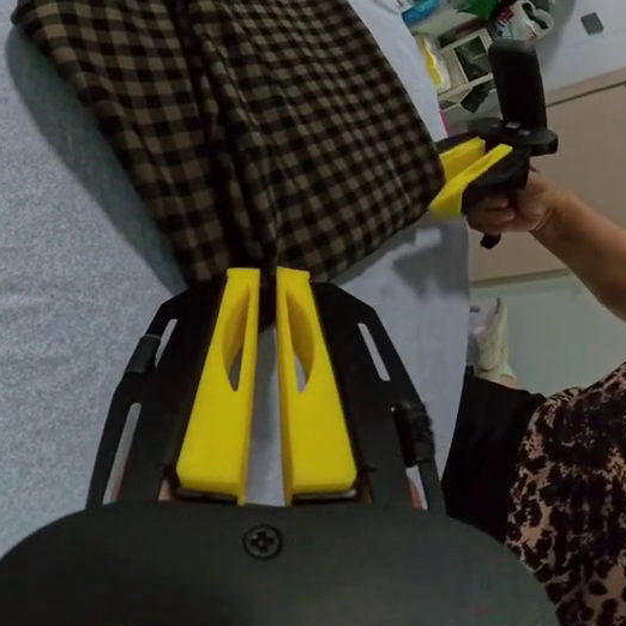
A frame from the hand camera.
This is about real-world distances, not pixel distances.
Straight-line distance, pixel (6,407) to pixel (161,235)?
Answer:
12.0 cm.
If I'm looking through this camera, how far away is pixel (230,157)?
Answer:
17.6 cm.
8 cm — is pixel (233,77) closer than that to the camera? Answer yes or no.
Answer:
No.
